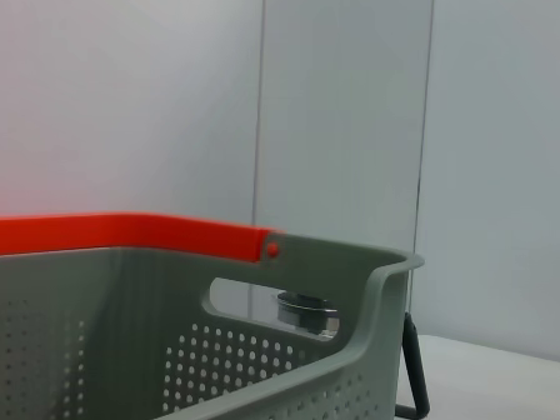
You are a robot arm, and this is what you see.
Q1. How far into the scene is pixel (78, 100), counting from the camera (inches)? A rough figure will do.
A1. 21 inches.

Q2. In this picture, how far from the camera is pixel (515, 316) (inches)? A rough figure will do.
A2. 37 inches.

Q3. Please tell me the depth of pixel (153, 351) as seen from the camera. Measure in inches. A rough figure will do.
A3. 21 inches.

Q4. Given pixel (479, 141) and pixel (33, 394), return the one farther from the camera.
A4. Pixel (479, 141).

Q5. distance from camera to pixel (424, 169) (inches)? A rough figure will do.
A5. 39 inches.

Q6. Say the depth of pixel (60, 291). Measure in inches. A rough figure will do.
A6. 20 inches.

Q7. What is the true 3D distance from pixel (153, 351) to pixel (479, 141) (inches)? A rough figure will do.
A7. 22 inches.

